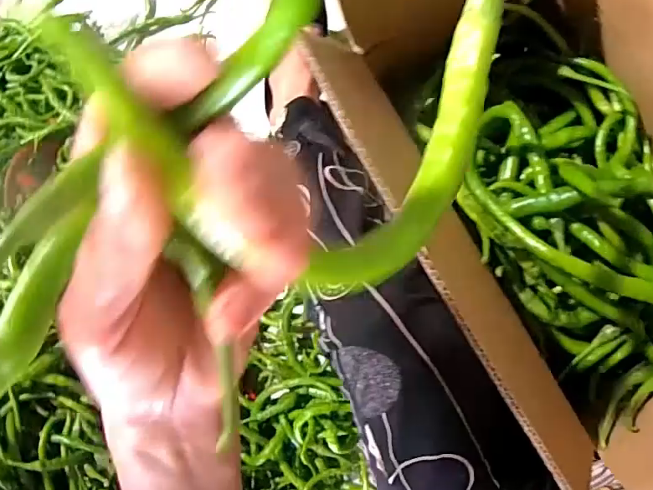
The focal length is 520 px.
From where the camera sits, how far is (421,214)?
16.4 centimetres

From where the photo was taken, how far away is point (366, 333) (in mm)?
324

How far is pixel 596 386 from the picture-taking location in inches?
14.50

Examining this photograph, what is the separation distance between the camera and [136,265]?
0.423ft

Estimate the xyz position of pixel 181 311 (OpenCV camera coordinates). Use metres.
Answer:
(-0.049, 0.021, 0.165)

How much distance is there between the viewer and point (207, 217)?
11.7 cm

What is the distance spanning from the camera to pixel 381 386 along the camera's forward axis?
0.32m

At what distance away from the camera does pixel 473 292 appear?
1.094 feet

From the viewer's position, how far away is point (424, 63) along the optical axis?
0.41 meters

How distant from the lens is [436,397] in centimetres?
32.4
